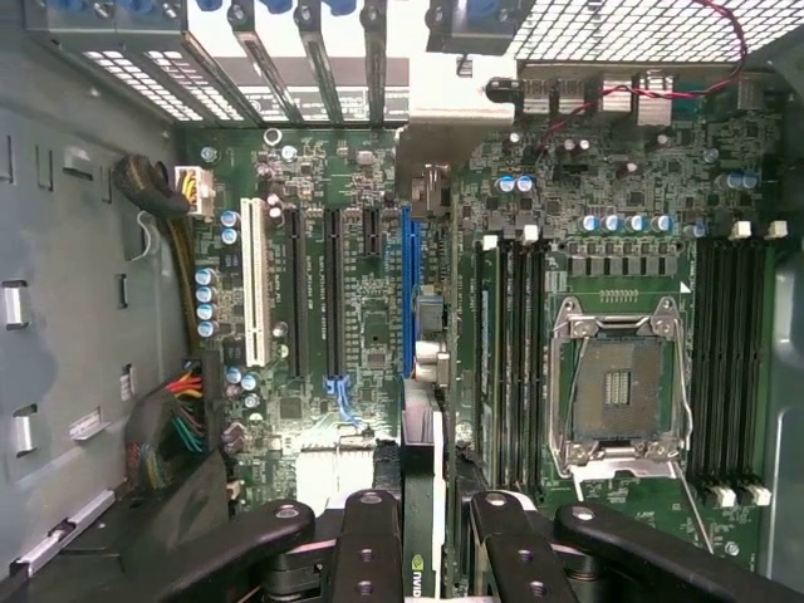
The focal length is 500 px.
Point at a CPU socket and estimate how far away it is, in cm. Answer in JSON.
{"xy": [618, 407], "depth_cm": 27.8}
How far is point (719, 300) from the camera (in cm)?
27.2
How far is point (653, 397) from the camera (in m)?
0.28
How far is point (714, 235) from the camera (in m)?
0.26
